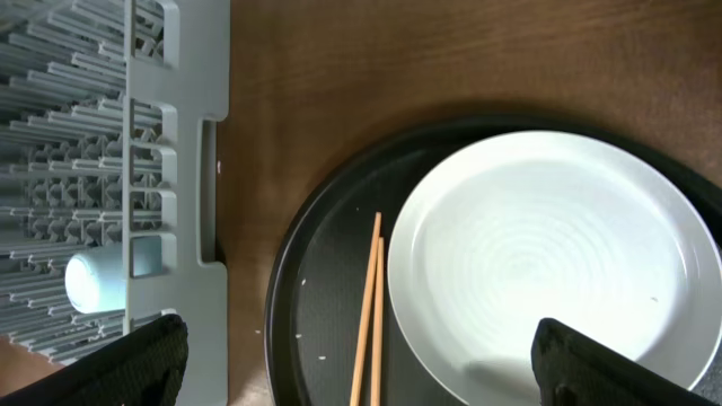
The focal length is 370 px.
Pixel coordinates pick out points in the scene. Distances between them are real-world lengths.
Euclidean the spot at 566,341–the spot at 596,181: 18 cm.
the spot at 289,72 / the spot at 522,28 distance: 21 cm.
farther target (the spot at 569,82, the spot at 566,341): The spot at 569,82.
true distance the spot at 521,184 to the spot at 569,82: 7 cm.
the spot at 522,28 vs the spot at 689,26 nearer: The spot at 689,26.
depth reading for the spot at 289,72: 35 cm.
